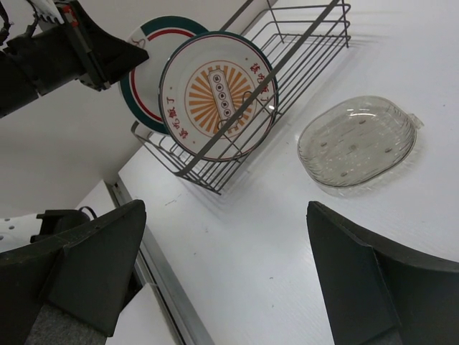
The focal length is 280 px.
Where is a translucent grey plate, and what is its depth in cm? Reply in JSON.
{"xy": [359, 139], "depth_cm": 39.3}
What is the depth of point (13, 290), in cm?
6.2
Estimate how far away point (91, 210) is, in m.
0.652
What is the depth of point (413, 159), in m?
0.339
